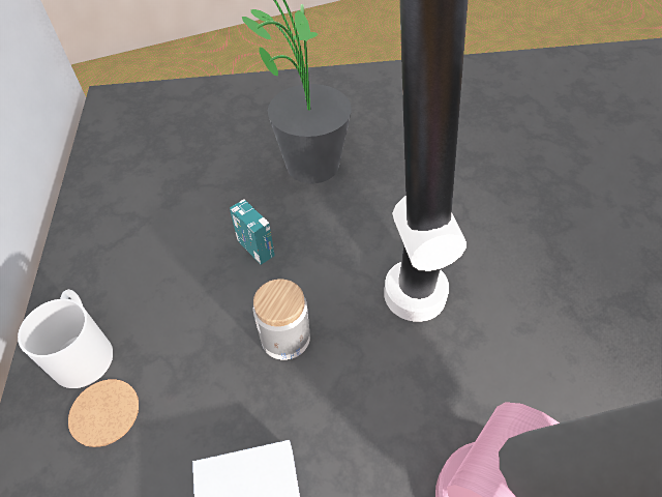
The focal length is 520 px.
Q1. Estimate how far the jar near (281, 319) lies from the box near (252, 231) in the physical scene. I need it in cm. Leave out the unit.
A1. 17.8

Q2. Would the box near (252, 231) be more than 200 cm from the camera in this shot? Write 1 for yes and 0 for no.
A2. 0

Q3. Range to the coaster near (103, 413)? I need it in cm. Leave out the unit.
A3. 69.2

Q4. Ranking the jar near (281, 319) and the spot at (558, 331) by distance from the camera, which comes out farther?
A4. spot at (558, 331)

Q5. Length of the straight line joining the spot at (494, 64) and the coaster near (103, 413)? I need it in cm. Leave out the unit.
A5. 105.3

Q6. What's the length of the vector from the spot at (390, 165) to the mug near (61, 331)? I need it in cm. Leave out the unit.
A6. 62.1

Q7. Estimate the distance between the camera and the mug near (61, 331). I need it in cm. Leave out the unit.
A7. 74.0

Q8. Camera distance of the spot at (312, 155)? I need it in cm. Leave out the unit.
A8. 88.4

